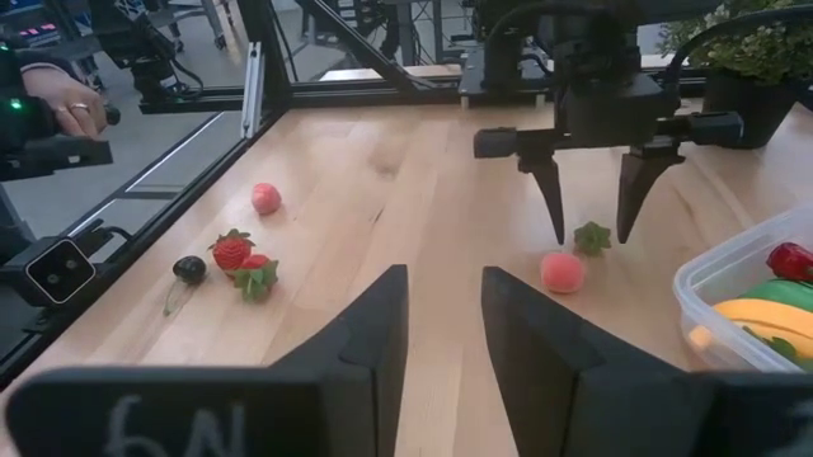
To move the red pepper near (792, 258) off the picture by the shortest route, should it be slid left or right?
right
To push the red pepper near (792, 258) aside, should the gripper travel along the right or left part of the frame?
right
